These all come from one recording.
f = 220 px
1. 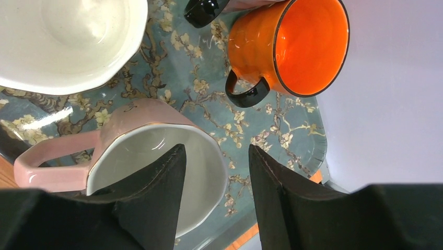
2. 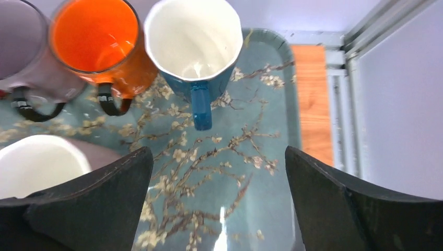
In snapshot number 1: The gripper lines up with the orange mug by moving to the right.
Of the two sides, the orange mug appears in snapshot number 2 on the left.
